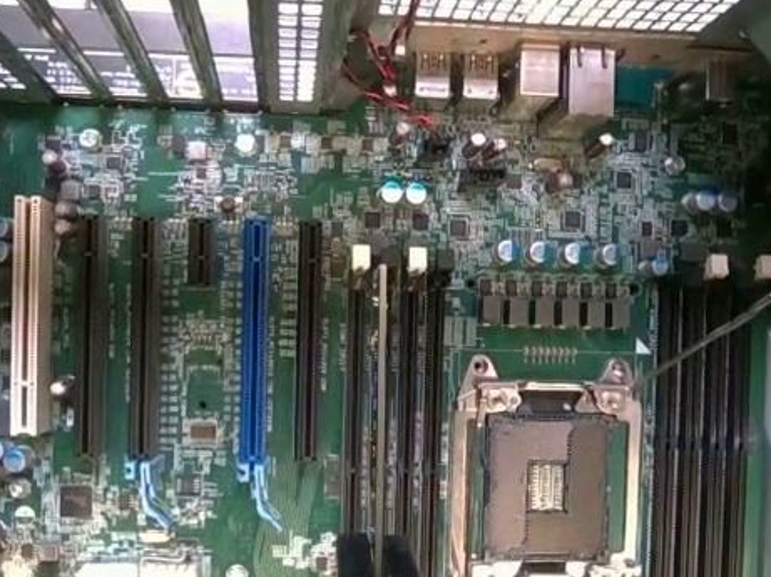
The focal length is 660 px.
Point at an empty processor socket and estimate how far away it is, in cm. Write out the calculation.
Pixel: (546, 475)
Endpoints: (448, 471), (637, 476)
Apparent size = √((637 - 448)² + (476 - 471)²) = 189 px
Actual size ≈ 7.7 cm
Depth = focal length × actual size / apparent size = 660 × 7.7 / 189 = 26.9 cm
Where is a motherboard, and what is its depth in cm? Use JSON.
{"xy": [208, 367], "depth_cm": 25.2}
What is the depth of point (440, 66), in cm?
23.8
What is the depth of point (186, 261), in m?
0.251
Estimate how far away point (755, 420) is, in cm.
26.5
